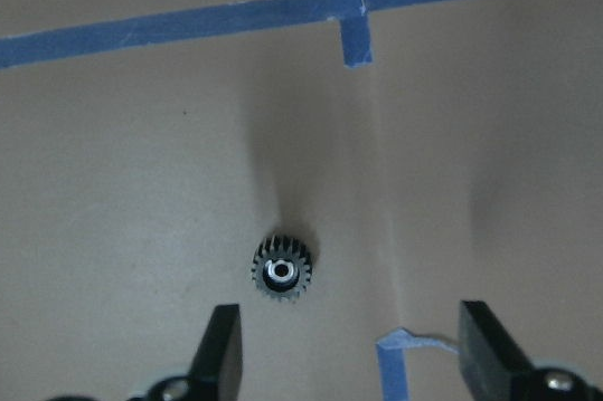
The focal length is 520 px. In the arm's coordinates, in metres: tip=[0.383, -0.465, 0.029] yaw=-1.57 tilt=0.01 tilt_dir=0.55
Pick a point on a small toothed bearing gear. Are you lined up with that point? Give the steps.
Small toothed bearing gear: pixel (281, 268)
Spot straight below the gripper: (342, 284)
Offset right in the image ≈ -0.022 m
Offset up in the image ≈ 0.009 m
Image right, in the arm's axes = (cos(yaw), sin(yaw)) = (cos(-1.57), sin(-1.57)) = (0.001, -1.000)
Image up, in the arm's axes = (-sin(yaw), cos(yaw)) = (1.000, 0.001)
Move = offset right × image right + offset up × image up = -0.022 × (0.001, -1.000) + 0.009 × (1.000, 0.001) = (0.009, 0.022) m
Target = tip + move = (0.383, -0.465) + (0.009, 0.022) = (0.392, -0.443) m
Length of the move = √(0.009² + 0.022²) = 0.024 m
Lined up (within 0.02 m)? 0.024 ≥ 0.02, so no
